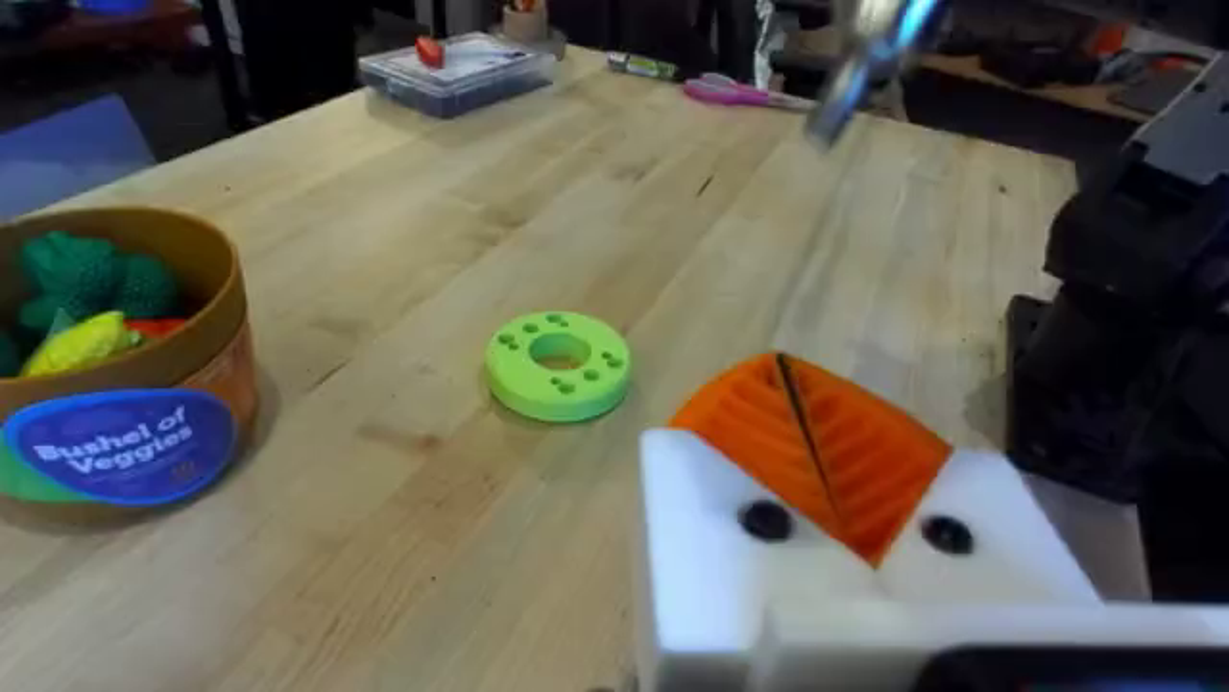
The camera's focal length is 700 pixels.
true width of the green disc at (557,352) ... 3.3 in.
